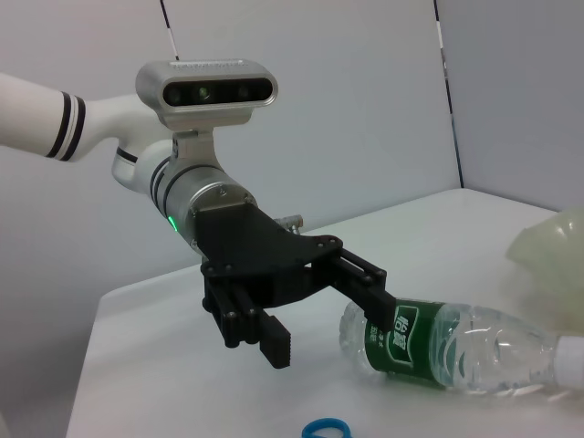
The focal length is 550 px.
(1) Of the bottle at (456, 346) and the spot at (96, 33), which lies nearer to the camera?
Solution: the bottle at (456, 346)
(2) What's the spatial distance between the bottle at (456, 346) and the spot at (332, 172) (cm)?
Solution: 53.3cm
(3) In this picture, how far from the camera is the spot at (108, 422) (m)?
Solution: 0.472m
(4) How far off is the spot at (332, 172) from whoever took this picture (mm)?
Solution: 888mm
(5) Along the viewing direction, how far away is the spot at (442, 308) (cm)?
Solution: 40.5cm
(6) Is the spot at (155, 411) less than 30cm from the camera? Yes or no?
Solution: no
